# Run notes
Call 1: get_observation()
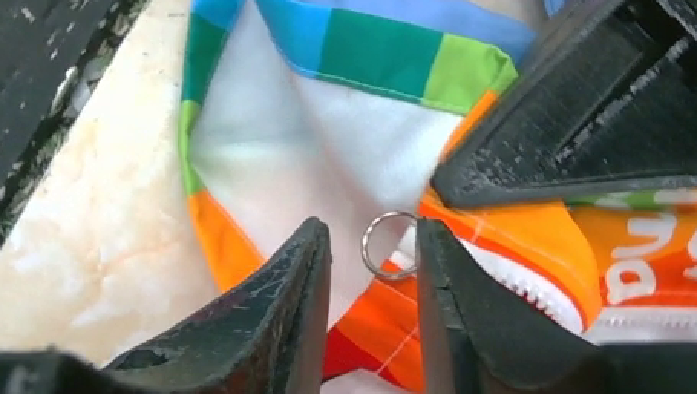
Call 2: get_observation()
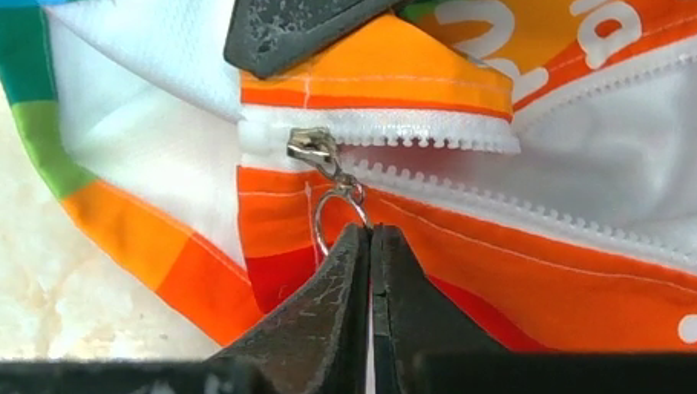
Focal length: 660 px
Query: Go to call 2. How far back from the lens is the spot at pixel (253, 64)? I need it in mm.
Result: That's 152 mm.
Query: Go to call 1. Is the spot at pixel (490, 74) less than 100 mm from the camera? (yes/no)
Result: No
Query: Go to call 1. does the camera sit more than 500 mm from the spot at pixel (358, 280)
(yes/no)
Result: No
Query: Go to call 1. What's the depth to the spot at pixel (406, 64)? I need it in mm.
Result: I'd estimate 189 mm.
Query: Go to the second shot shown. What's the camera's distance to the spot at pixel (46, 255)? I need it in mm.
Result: Close to 230 mm.
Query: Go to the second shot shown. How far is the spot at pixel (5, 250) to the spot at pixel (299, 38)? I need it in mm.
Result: Approximately 142 mm.
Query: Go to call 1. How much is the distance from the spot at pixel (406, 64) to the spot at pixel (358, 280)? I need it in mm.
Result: Roughly 98 mm.
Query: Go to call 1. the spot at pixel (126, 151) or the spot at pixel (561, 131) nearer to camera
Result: The spot at pixel (561, 131).
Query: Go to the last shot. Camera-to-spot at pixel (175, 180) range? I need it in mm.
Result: Roughly 220 mm from the viewpoint.
